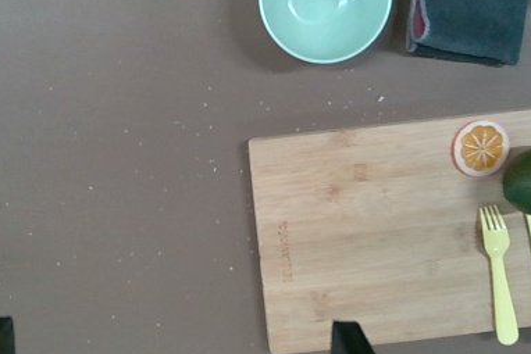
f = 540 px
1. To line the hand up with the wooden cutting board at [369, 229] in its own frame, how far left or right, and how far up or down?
It's 176 millimetres to the right and 81 millimetres down in the gripper's frame.
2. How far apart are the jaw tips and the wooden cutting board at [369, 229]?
431 millimetres in a straight line.
